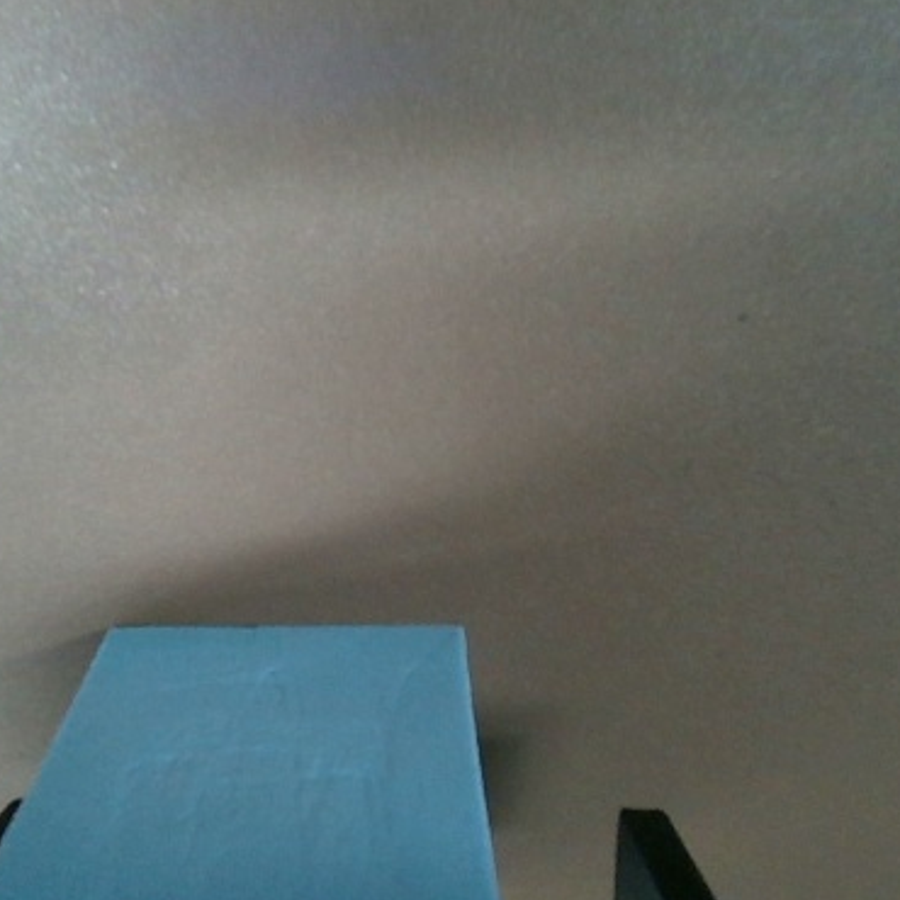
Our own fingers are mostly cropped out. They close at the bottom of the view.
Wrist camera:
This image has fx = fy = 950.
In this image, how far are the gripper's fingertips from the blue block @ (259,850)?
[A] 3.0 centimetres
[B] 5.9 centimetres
B
